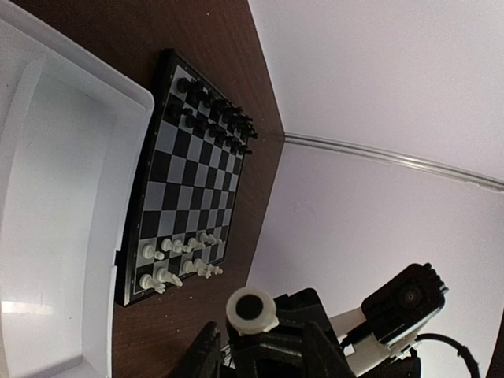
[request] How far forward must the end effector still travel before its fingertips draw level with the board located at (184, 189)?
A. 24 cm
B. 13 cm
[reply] A. 24 cm
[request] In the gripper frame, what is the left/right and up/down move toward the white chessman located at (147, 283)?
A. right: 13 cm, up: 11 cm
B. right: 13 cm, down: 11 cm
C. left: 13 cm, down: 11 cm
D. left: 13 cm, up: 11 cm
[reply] C. left: 13 cm, down: 11 cm
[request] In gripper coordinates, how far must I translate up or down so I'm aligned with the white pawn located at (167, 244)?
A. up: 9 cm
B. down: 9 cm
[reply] B. down: 9 cm
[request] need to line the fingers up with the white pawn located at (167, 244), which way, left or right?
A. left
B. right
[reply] A. left
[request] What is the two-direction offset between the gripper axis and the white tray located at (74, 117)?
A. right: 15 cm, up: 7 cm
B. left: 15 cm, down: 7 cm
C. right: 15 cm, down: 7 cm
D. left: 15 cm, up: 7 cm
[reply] D. left: 15 cm, up: 7 cm
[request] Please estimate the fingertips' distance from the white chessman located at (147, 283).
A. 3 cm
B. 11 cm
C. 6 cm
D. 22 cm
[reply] D. 22 cm
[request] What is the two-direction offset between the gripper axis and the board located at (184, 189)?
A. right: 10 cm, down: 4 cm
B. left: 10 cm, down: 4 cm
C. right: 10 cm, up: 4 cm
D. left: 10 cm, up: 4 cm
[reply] B. left: 10 cm, down: 4 cm
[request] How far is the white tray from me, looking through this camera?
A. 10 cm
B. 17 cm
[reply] B. 17 cm
